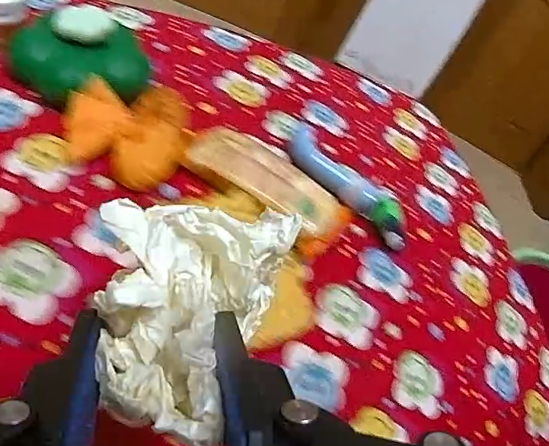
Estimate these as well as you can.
**Question:** How far back from the lens is the blue toy at pixel (351,181), in centimeters? Roughly is fine. Digits only.
**Answer:** 30

**Question:** Compute the depth difference, the green toy at pixel (77,59) minus the crumpled cream paper wad at pixel (191,264). Measure in centimeters. Roughly is fine. Digits only.
**Answer:** 14

**Question:** How far are the green toy at pixel (77,59) and the snack packet at pixel (267,177) from each other, in centimeters? Roughly is fine. Digits only.
**Answer:** 13

**Question:** Please determine how far apart the blue toy at pixel (351,181) and the orange bow at pixel (130,135) are. Measure in centimeters. Roughly is fine. Digits only.
**Answer:** 14

